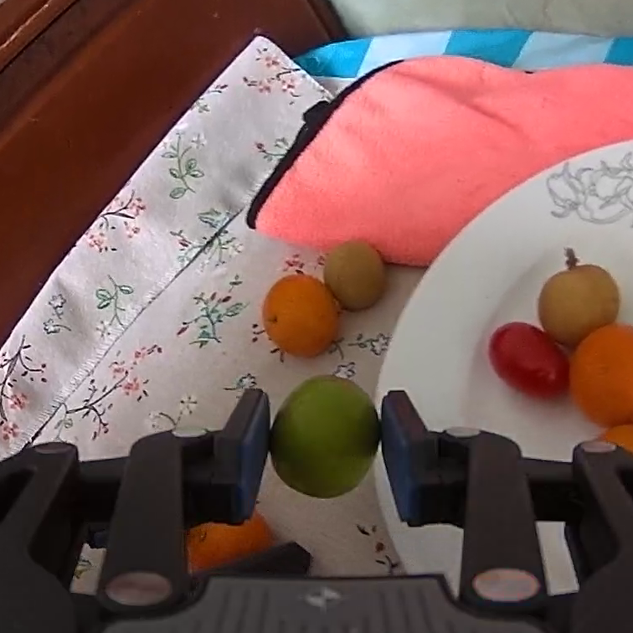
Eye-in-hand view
the brownish-green fruit aperture needed: 1 inch
camera range to the brownish-green fruit: 10 inches
